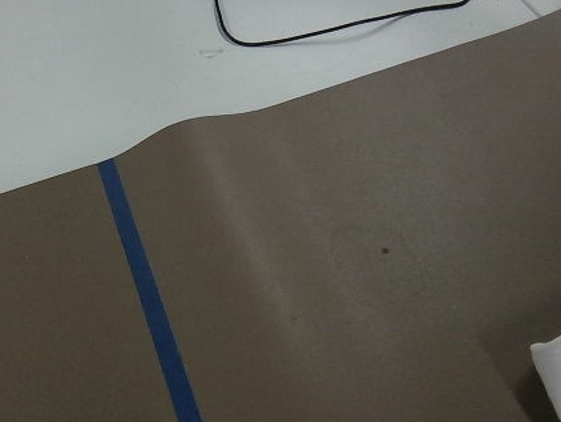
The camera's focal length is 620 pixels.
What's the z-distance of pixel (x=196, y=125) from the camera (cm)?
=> 36.4 cm.
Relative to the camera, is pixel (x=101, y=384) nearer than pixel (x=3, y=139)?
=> Yes.
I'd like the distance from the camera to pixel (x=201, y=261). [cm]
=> The camera is 31.8 cm from pixel (x=201, y=261).
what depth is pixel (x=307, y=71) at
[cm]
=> It's 54.4 cm away.
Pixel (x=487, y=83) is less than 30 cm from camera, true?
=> No.
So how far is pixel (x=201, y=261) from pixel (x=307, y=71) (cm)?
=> Somewhere around 27.8 cm.
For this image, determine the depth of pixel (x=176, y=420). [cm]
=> Somewhere near 27.4 cm.
